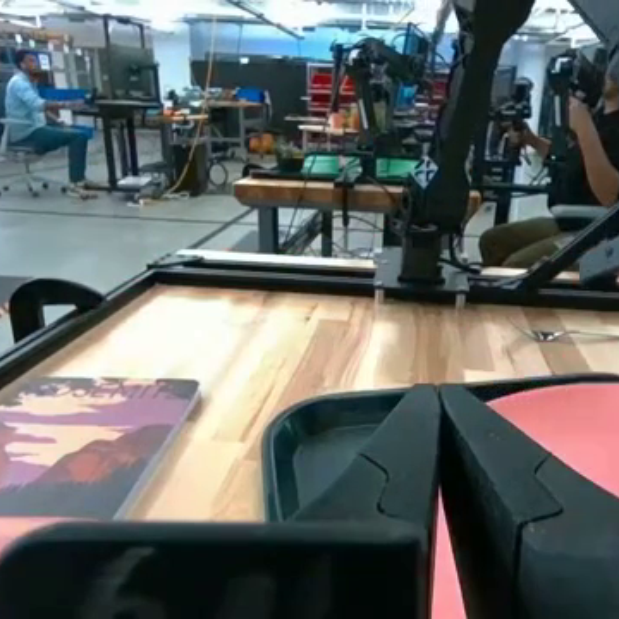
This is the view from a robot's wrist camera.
[request] How far should I advance the hand so its fingertips are level with the book? No need to be exact. Tell me briefly.
[reply] Roughly 9 inches.
[request] The book left of the gripper?
[reply] yes
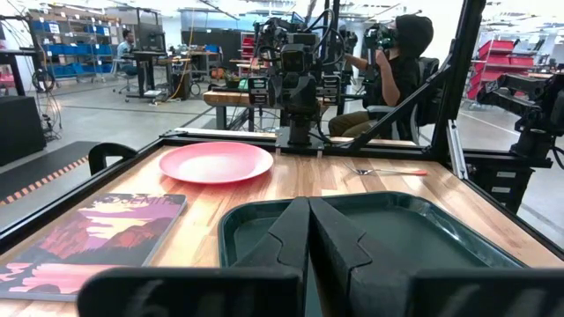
[request] How far should I advance the hand so its fingertips are level with the book? No need to be exact. Tell me briefly.
[reply] Roughly 9 inches.
[request] The book left of the gripper?
[reply] yes
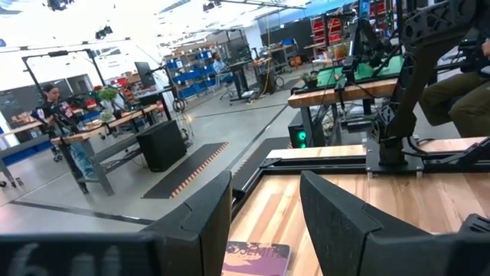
[request] How far should I advance the hand so its fingertips are level with the book? No need to be exact. Tell me briefly.
[reply] Roughly 11 inches.
